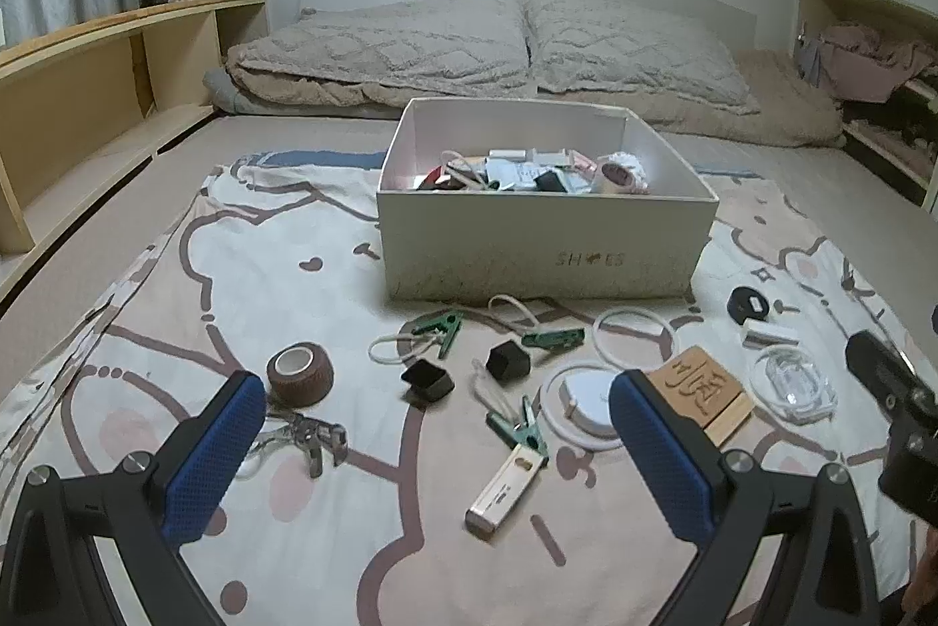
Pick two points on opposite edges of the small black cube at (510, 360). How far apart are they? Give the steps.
True size ≈ 3.1 cm
Edge pixels: (489, 372), (527, 352)
Size in pixels = √((527 − 489)² + (372 − 352)²) = 43 px
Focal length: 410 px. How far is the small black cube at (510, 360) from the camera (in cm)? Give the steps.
Distance = focal length × true size / size in pixels = 410 × 3.1 / 43 = 29.6 cm
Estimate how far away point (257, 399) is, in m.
0.104
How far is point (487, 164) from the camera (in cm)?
43.7
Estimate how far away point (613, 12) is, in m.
0.899
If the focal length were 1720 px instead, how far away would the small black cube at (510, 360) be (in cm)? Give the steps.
Distance = focal length × true size / size in pixels = 1720 × 3.1 / 43 = 124.0 cm
